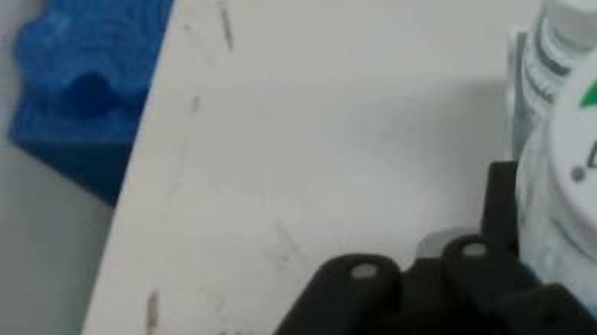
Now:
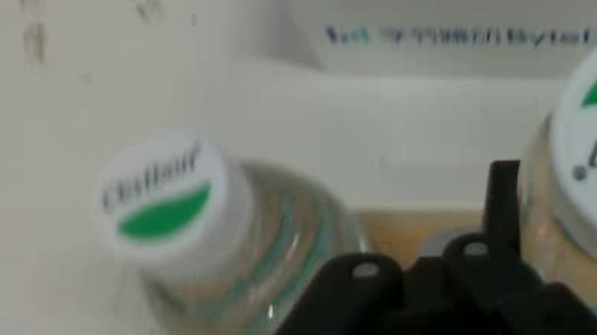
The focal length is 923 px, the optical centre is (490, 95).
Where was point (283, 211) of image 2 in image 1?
out of view
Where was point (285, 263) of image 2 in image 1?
out of view
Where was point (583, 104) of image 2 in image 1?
moved
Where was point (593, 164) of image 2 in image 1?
moved
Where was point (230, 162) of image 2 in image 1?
out of view
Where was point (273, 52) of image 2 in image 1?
out of view
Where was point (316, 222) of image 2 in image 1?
out of view
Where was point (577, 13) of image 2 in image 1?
out of view
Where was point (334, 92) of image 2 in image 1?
out of view
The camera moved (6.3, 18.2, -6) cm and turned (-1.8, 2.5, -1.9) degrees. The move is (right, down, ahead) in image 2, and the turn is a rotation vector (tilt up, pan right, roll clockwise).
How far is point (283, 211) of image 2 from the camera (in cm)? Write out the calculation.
Same point in image 1: out of view, so can't triangulate
Depth ≈ 23.6 cm
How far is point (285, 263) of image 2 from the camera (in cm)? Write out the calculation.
Same point in image 1: out of view, so can't triangulate
Depth ≈ 23.3 cm
